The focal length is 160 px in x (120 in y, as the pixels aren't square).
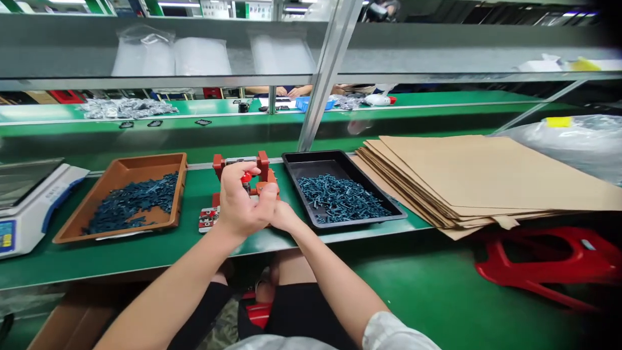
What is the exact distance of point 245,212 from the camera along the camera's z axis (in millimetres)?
180

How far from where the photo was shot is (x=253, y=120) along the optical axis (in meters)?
1.064

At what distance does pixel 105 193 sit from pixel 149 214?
184mm

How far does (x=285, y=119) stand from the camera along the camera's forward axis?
117.1 cm

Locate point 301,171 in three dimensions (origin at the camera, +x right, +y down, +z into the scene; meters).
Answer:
(-0.048, -0.019, 0.741)

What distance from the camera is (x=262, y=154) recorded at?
1.043 feet

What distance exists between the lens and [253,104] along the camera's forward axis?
1183mm

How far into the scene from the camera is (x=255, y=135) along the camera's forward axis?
105.4cm

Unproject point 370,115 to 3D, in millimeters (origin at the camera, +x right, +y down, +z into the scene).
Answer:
(500, -713, 1643)

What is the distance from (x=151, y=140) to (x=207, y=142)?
27.7 cm

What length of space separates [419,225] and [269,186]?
525 millimetres

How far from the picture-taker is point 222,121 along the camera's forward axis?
90.2 cm

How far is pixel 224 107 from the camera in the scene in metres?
3.071

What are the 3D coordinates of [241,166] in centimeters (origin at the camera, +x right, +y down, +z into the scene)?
(-7.7, -1.3, 16.3)

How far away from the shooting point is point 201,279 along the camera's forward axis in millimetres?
192

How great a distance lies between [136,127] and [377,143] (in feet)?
4.169

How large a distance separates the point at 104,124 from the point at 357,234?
1503 mm
